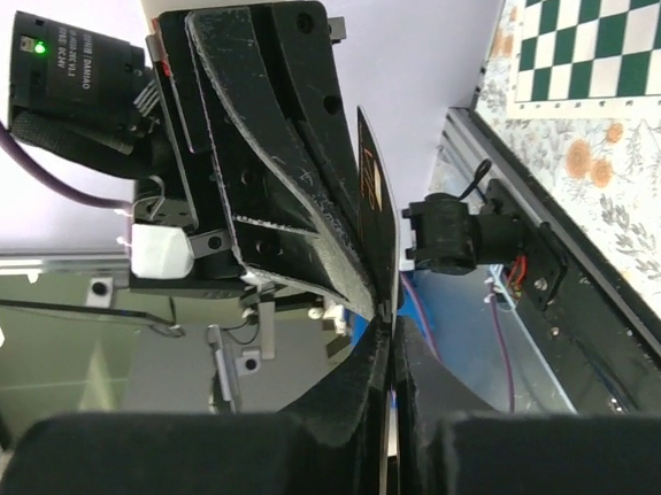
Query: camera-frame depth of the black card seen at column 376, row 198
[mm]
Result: around 151 mm
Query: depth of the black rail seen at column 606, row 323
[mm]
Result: around 443 mm
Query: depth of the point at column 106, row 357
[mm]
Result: around 3421 mm
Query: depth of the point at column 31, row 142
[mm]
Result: around 261 mm
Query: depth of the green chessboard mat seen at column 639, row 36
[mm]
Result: around 400 mm
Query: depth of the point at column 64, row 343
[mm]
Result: around 3341 mm
